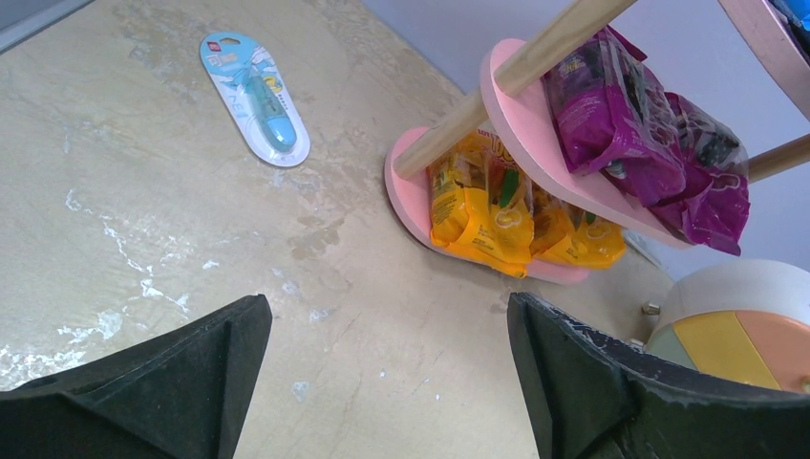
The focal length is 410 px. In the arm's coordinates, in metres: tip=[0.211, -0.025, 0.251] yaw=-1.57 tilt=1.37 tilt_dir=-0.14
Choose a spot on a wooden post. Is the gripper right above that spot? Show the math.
Wooden post: pixel (564, 29)
Where the gripper would land: (227, 383)
Offset right in the image ~ 0.132 m
Offset up in the image ~ 0.232 m
Image right, in the arm's axes = (cos(yaw), sin(yaw)) = (cos(-1.57), sin(-1.57)) = (0.001, -1.000)
Image up, in the arm's axes = (-sin(yaw), cos(yaw)) = (1.000, 0.001)
Move = offset right * image right + offset up * image up = 0.132 * (0.001, -1.000) + 0.232 * (1.000, 0.001) = (0.232, -0.132) m
Target = tip + move = (0.211, -0.025) + (0.232, -0.132) = (0.443, -0.157) m
Length of the move = sqrt(0.232**2 + (-0.132)**2) = 0.267 m
Lined up (within 0.02 m)? 0.267 >= 0.02, so no
